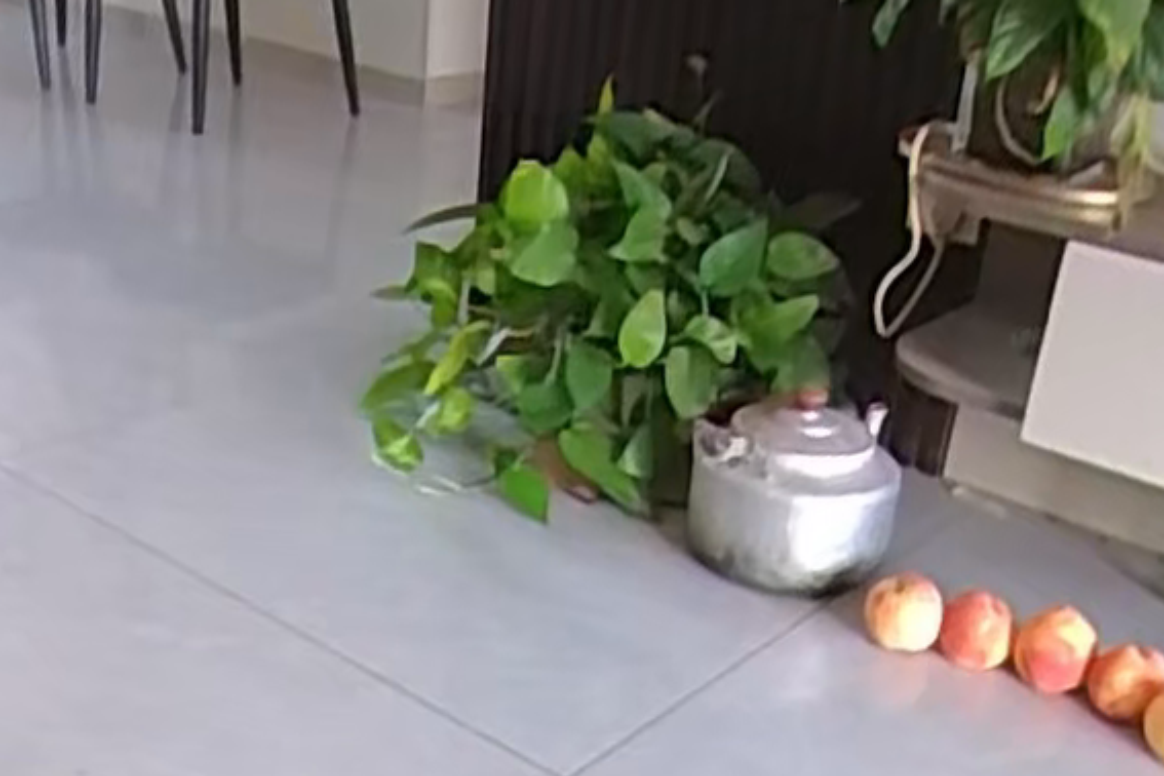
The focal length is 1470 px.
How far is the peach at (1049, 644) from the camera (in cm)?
133.2
